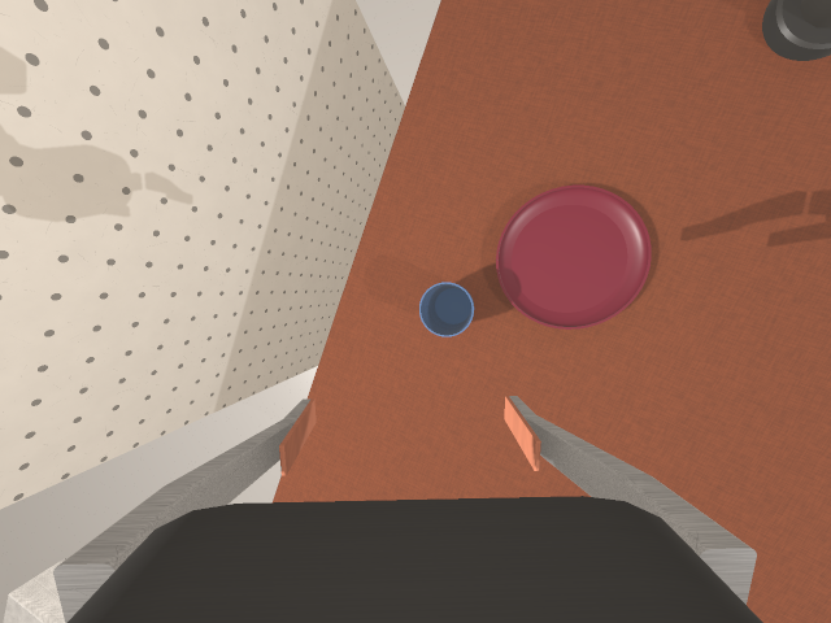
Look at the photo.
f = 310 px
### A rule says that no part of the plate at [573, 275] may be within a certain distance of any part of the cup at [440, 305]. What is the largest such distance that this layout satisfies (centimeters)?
4.0 cm

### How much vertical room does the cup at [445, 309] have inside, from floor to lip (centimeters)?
7.1 cm

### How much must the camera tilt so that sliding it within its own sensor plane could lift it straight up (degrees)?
76 deg

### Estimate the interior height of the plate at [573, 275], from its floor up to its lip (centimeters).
1.2 cm

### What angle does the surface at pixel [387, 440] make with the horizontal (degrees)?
0 deg

